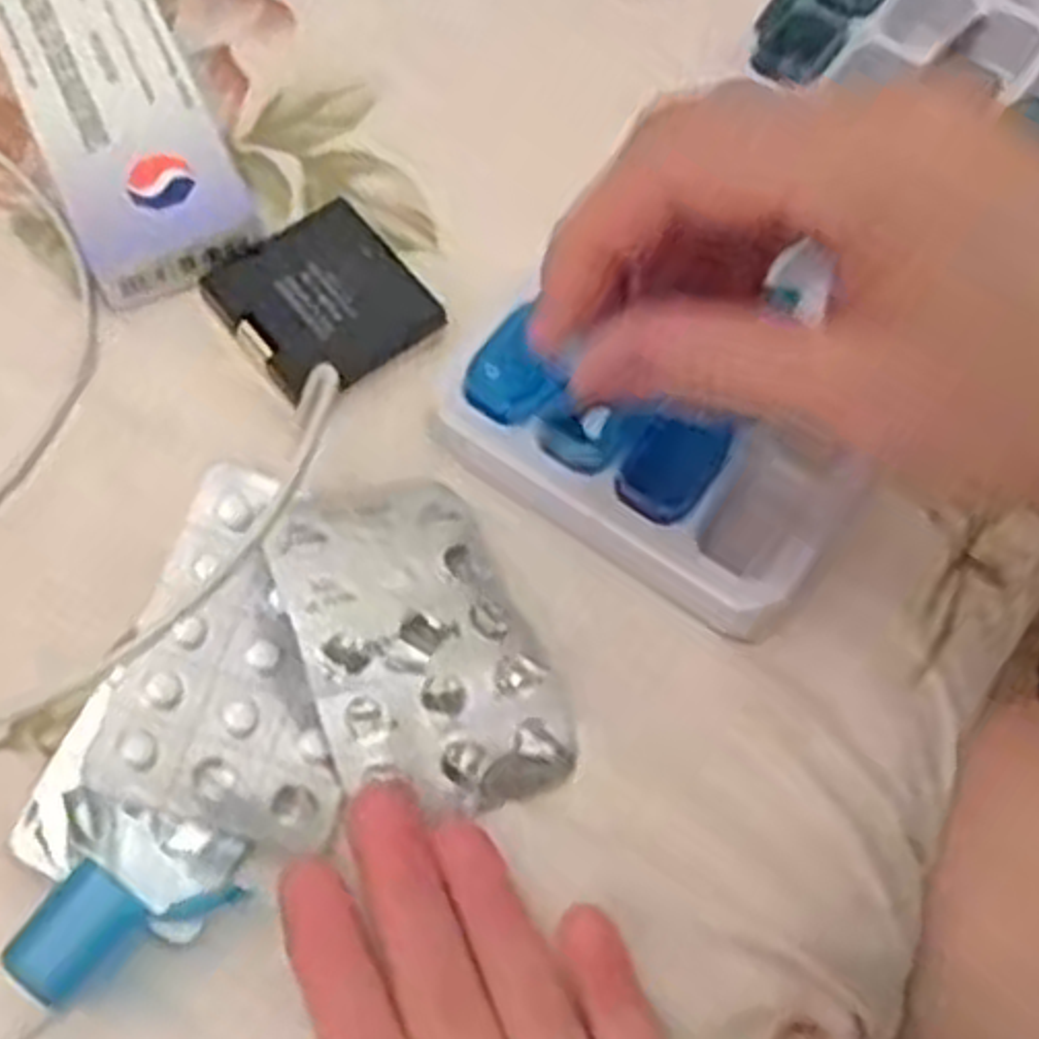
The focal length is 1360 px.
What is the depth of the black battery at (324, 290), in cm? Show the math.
Edge pixels: (264, 237), (377, 373)
True size ≈ 4.7 cm
Apparent size = √((377 − 264)² + (373 − 237)²) = 177 px
Distance = focal length × true size / apparent size = 1360 × 4.7 / 177 = 36.1 cm
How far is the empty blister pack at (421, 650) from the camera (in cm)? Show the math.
Edge pixels: (366, 490), (478, 816)
True size ≈ 8.0 cm
Apparent size = √((478 − 366)² + (816 − 490)²) = 345 px
Distance = focal length × true size / apparent size = 1360 × 8.0 / 345 = 31.5 cm
